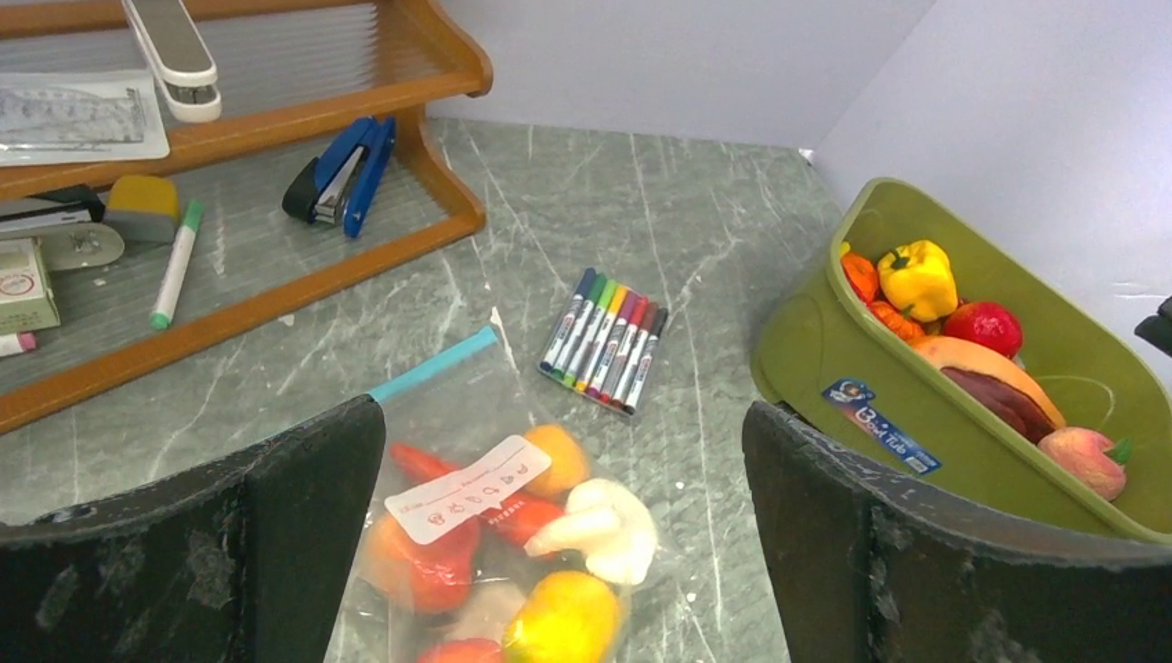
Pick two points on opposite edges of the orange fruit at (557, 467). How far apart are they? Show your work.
True size ≈ 5.6 cm
Edges: (555, 424), (559, 497)
Size in pixels = sqrt((559 - 555)^2 + (497 - 424)^2) = 73 px
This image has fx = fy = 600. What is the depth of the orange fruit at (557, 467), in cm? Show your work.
Depth = focal length * true size / size in pixels = 600 * 5.6 / 73 = 46.0 cm
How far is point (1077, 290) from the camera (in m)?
0.698
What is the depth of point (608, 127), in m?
0.804
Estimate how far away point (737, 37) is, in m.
0.751
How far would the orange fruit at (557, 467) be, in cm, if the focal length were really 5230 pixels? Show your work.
Depth = focal length * true size / size in pixels = 5230 * 5.6 / 73 = 401.2 cm
